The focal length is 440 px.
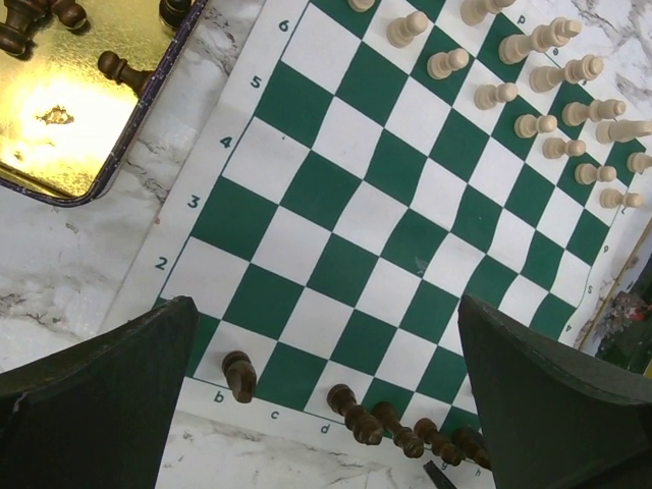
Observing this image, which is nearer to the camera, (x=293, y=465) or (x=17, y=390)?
(x=17, y=390)

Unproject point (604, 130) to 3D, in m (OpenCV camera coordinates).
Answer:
(0.215, -0.088, 0.329)

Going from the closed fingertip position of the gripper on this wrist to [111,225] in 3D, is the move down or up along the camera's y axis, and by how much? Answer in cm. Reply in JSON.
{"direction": "up", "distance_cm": 3.0}

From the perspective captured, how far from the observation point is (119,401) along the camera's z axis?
10.0 centimetres

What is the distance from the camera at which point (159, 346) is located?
0.12m

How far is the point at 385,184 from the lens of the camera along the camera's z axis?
0.28 meters

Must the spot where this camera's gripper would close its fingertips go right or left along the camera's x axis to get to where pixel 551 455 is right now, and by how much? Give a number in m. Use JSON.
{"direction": "right", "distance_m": 0.043}

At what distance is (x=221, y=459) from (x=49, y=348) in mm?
117

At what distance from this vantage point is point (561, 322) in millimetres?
351

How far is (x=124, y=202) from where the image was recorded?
0.23 metres

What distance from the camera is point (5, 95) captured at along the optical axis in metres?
0.20

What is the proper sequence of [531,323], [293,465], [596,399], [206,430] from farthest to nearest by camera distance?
1. [531,323]
2. [293,465]
3. [206,430]
4. [596,399]

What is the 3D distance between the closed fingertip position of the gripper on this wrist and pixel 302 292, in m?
0.12

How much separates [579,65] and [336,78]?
0.15 metres

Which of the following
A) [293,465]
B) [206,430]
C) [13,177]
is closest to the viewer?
[13,177]

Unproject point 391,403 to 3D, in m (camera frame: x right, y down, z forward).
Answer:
(0.046, 0.111, 0.304)

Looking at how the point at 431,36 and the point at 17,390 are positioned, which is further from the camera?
the point at 431,36

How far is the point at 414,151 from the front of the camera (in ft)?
0.92

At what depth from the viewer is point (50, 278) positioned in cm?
22.5

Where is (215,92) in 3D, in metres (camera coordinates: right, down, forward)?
(-0.058, -0.081, 0.238)

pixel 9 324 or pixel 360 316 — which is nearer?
pixel 9 324

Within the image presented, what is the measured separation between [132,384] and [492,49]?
0.966ft

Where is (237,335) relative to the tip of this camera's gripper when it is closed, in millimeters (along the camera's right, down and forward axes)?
(-52, 33, 111)

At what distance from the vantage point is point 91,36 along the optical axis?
213 mm

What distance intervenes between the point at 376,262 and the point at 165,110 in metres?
0.15

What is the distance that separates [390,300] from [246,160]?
0.13 meters

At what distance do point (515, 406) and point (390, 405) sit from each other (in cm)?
21.5
